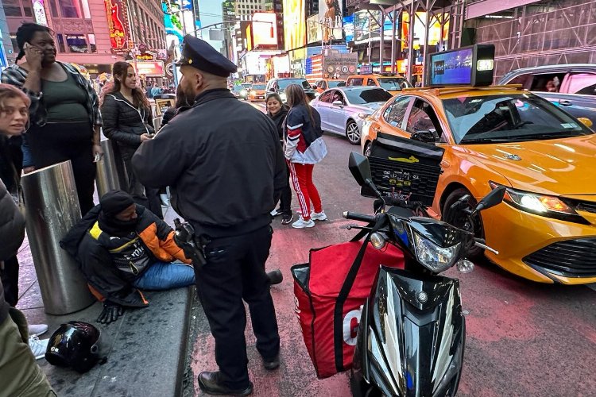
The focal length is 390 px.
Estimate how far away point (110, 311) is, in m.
3.107
